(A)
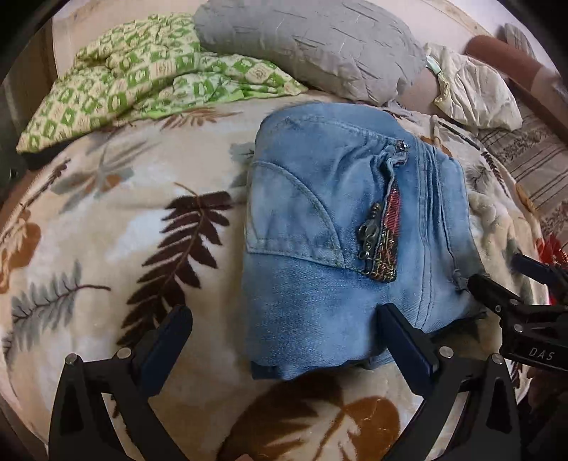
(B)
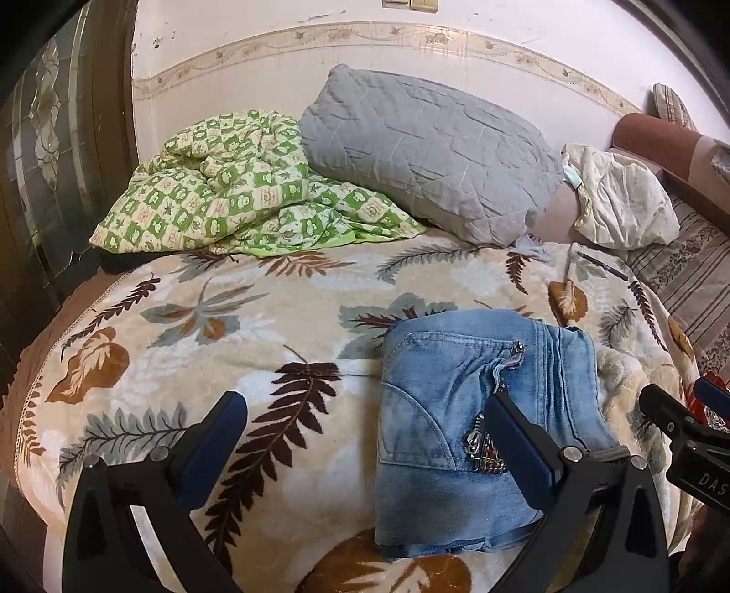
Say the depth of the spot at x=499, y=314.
The distance between the camera and the spot at x=499, y=314 comes out to 0.226 m.
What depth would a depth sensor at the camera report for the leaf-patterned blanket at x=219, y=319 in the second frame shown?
Judging by eye, the leaf-patterned blanket at x=219, y=319 in the second frame shown is 0.317 m from the camera.
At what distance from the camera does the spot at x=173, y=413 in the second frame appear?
The spot at x=173, y=413 in the second frame is at a depth of 0.206 m.
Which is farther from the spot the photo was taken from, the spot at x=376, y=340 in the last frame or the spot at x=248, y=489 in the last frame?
Out of the spot at x=376, y=340 in the last frame and the spot at x=248, y=489 in the last frame, the one further from the camera is the spot at x=376, y=340 in the last frame.
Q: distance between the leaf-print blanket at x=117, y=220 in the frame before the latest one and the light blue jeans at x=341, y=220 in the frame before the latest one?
Straight-line distance, the leaf-print blanket at x=117, y=220 in the frame before the latest one to the light blue jeans at x=341, y=220 in the frame before the latest one: 0.188 m.
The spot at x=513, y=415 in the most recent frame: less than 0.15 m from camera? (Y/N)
Y
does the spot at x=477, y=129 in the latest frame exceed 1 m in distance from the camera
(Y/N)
N
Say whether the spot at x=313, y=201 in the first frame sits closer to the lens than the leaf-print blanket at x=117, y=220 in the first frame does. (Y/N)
Y
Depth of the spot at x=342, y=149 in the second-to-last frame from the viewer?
The camera depth at the spot at x=342, y=149 in the second-to-last frame is 0.124 m.
